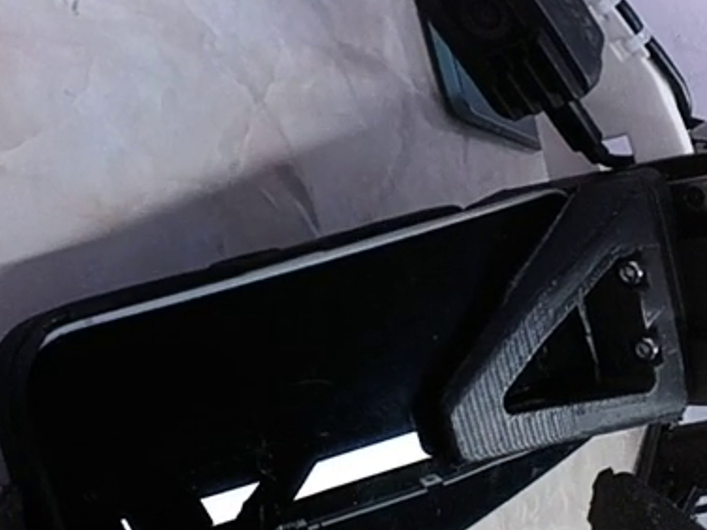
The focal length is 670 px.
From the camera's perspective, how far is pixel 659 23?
0.603 metres

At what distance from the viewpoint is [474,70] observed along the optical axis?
18.0 cm

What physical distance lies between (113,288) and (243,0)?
0.330 feet

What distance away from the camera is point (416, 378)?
137 mm

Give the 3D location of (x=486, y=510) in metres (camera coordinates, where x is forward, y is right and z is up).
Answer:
(0.149, 0.032, -0.058)

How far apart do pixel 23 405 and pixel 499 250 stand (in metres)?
0.108

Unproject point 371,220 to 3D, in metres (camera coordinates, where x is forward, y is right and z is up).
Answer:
(0.212, 0.006, 0.014)

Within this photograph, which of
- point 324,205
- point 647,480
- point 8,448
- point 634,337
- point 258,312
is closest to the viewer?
point 8,448

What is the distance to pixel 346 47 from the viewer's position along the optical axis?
0.739 ft

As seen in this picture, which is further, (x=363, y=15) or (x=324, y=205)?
(x=363, y=15)

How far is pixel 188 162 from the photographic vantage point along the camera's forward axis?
0.151 metres

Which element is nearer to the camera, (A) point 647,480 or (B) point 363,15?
(B) point 363,15

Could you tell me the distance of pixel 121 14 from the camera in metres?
0.141

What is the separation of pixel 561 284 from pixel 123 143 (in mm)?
102

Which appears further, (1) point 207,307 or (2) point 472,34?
(2) point 472,34

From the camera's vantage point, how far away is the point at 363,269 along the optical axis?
0.131m

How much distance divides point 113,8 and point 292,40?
0.070m

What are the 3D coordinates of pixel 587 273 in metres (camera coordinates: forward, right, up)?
(0.150, 0.055, -0.003)

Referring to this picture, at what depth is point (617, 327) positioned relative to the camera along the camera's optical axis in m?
0.165

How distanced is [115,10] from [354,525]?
124 millimetres

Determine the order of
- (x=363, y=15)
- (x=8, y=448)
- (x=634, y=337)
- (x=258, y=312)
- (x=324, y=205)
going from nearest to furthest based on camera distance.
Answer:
(x=8, y=448), (x=258, y=312), (x=634, y=337), (x=324, y=205), (x=363, y=15)

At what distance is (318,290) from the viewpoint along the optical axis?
0.409ft

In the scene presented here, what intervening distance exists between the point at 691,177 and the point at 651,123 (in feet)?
0.073
